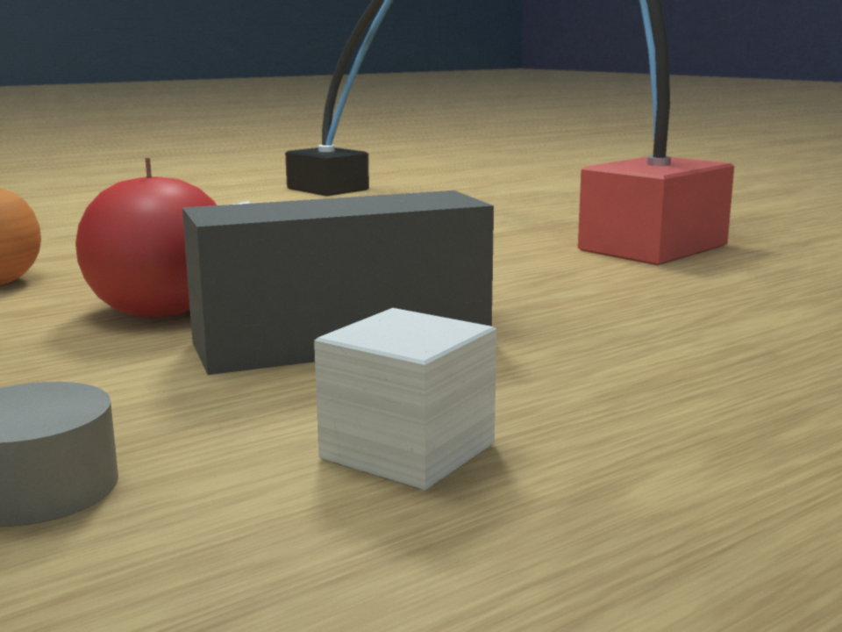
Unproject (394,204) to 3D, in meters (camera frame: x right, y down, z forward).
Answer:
(-0.013, -0.052, 0.451)

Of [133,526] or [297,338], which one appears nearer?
[133,526]

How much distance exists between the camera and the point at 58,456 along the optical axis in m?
0.291

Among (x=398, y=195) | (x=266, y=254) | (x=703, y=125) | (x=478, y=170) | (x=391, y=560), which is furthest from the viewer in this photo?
(x=703, y=125)

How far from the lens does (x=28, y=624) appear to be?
9.57 inches

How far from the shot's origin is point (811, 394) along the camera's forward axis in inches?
15.50

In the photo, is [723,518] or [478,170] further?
[478,170]

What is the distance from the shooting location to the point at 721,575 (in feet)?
0.865

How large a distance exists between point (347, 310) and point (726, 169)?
329 mm

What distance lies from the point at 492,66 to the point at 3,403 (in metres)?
3.492

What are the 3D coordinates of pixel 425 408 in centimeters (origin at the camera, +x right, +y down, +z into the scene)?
(0.2, 2.9, 30.4)

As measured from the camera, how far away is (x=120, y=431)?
36.0 centimetres

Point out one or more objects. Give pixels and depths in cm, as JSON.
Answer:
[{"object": "cube", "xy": [405, 395], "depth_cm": 30.6}]

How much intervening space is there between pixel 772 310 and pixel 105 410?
354 millimetres

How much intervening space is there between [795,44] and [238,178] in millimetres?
2292

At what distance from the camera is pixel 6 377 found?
16.45 inches

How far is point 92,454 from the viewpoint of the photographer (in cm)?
30.1

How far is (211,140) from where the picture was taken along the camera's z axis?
131.5 centimetres
